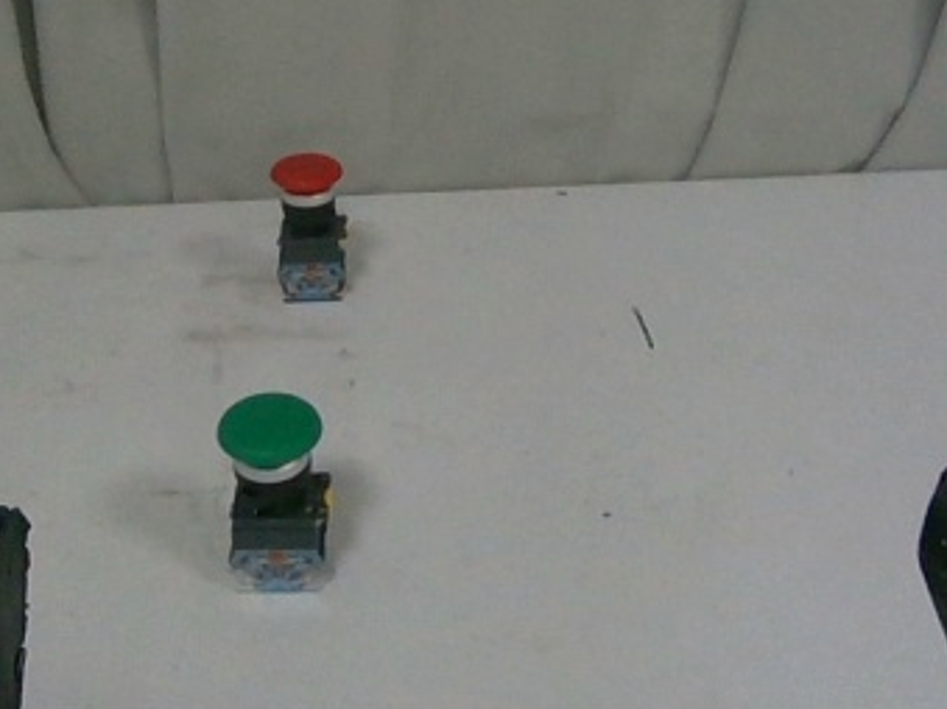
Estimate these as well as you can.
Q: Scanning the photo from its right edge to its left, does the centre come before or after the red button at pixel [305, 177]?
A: before
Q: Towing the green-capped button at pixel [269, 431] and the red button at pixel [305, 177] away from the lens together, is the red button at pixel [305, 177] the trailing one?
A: no
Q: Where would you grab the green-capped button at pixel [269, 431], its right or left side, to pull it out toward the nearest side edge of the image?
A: left
